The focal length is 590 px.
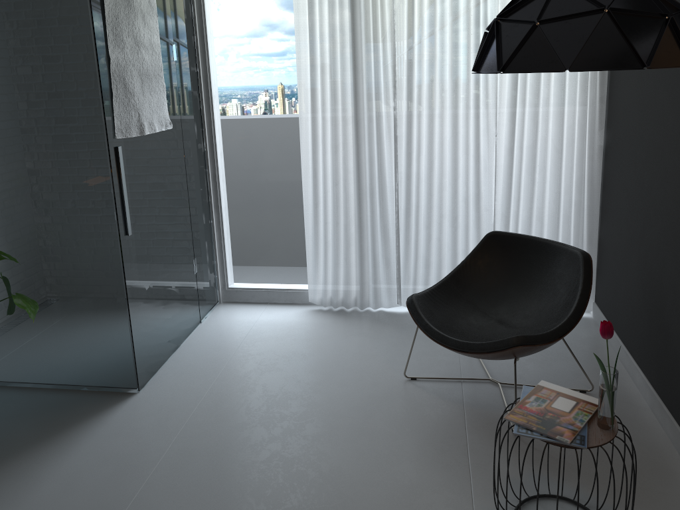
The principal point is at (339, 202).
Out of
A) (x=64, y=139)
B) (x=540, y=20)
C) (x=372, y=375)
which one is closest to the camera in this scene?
(x=540, y=20)

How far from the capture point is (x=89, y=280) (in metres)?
2.93

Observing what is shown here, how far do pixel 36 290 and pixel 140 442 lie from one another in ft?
3.21

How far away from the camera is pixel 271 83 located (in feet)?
12.6

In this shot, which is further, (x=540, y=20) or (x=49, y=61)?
(x=49, y=61)

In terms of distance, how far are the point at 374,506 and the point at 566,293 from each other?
4.47 ft

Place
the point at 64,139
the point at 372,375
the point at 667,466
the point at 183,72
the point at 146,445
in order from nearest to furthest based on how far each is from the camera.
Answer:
the point at 667,466 → the point at 146,445 → the point at 64,139 → the point at 372,375 → the point at 183,72

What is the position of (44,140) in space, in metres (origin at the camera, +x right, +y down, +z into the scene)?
(-1.41, -0.30, 2.80)

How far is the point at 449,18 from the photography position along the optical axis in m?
3.50

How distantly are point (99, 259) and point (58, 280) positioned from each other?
0.27m

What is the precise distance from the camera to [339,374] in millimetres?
3138

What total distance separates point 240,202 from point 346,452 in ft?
6.61

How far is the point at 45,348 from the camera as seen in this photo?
10.1 ft

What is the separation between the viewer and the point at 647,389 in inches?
109

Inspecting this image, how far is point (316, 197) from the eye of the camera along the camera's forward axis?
149 inches

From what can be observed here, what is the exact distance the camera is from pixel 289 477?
92.9 inches

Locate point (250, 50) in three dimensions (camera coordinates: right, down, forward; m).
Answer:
(-0.58, -0.99, 3.81)

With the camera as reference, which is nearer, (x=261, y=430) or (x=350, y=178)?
(x=261, y=430)

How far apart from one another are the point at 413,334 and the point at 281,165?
140 cm

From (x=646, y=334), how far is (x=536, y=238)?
678 mm

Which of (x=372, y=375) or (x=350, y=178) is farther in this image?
(x=350, y=178)

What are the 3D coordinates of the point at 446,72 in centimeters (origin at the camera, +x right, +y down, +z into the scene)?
(65, -79, 356)

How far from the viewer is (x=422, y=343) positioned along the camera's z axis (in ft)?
11.3
